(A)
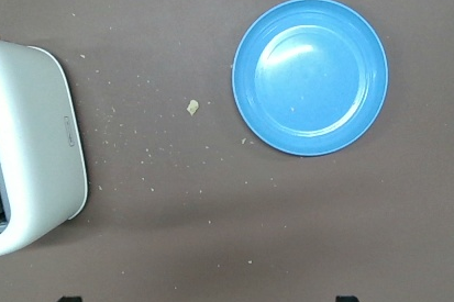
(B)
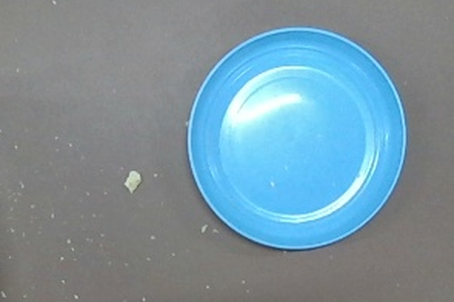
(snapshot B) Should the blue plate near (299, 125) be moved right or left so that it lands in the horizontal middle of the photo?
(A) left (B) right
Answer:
(A)
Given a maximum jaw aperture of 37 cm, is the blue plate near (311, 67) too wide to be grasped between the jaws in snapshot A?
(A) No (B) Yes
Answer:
(A)
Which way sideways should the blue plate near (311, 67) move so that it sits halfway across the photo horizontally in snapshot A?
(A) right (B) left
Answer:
(B)
